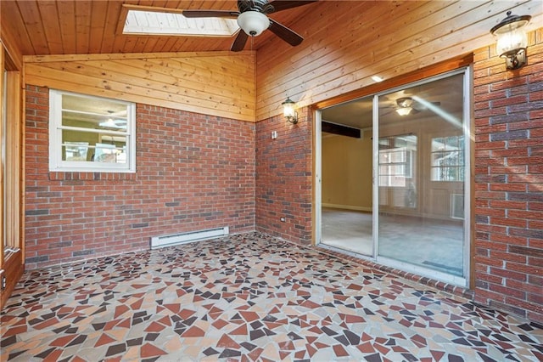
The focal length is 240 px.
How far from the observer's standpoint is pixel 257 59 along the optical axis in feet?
16.9

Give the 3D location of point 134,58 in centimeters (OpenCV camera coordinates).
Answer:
(-212, -189, 377)

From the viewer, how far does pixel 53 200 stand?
322 centimetres

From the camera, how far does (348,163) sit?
9.54 m

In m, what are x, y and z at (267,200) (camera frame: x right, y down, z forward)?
(-0.08, 0.38, 4.89)

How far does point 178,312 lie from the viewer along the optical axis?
2.11 metres

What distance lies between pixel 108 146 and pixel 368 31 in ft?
13.2

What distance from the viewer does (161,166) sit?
4.07 metres

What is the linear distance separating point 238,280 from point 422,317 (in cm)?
177

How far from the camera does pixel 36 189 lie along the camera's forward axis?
10.2 ft

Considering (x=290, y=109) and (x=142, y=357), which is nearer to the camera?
(x=142, y=357)

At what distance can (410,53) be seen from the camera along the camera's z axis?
281cm

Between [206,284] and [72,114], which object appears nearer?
[206,284]

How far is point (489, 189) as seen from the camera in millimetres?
2234

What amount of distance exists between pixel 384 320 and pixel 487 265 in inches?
45.1

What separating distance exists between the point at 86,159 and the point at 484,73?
4846mm

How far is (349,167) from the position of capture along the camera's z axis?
9.48 metres

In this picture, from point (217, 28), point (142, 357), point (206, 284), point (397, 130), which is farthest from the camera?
point (217, 28)

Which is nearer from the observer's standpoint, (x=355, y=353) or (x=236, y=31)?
(x=355, y=353)

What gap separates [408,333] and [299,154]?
291 cm

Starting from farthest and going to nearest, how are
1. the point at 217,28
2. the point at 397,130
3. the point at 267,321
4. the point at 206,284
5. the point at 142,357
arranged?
the point at 217,28 → the point at 397,130 → the point at 206,284 → the point at 267,321 → the point at 142,357

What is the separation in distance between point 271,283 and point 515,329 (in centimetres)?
204

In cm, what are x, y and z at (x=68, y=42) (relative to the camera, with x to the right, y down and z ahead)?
(-246, -168, 296)
